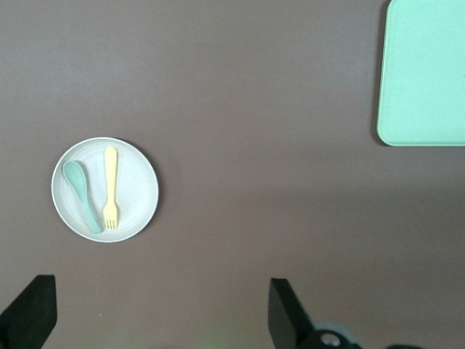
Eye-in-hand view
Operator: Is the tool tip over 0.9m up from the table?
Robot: Nope.
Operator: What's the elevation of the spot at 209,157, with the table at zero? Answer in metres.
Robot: 0.000
